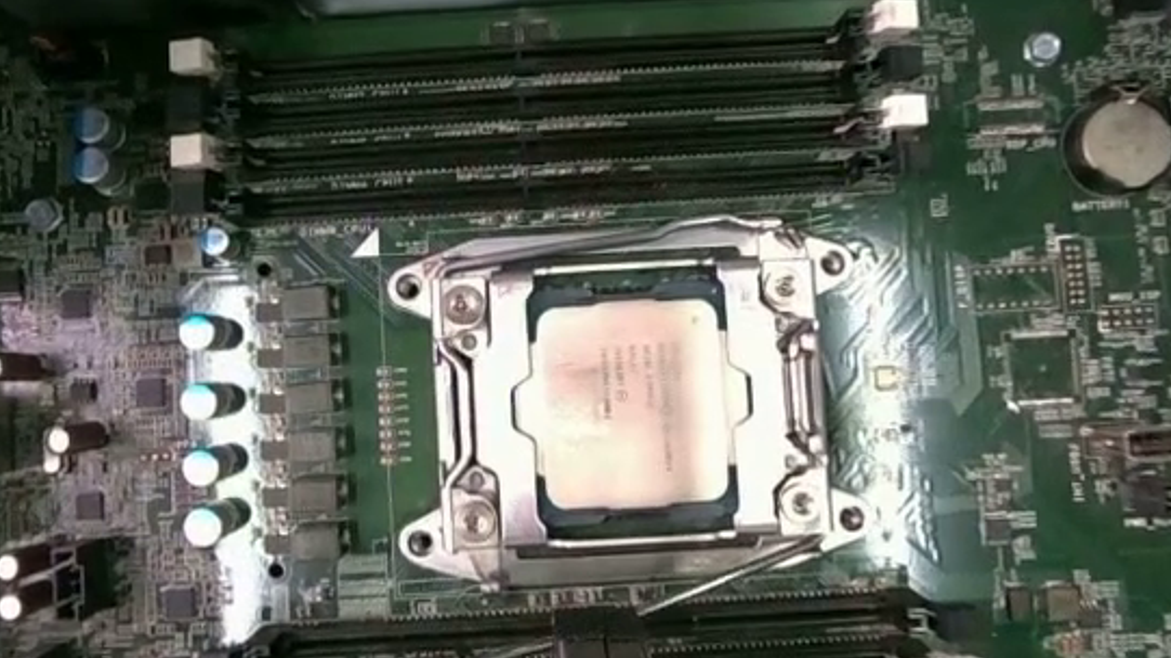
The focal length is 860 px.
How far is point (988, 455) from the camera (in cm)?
18.8
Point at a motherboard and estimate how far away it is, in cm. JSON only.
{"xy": [390, 340], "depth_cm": 19.0}
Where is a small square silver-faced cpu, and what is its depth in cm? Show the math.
Position in the image: (630, 397)
Edge pixels: (437, 411), (822, 392)
Size in the image = sqrt((822 - 437)**2 + (411 - 392)**2) = 385 px
Actual size ~ 8.3 cm
Depth = focal length * actual size / size in the image = 860 * 8.3 / 385 = 18.5 cm
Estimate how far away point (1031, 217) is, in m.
0.192
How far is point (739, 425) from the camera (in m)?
0.182
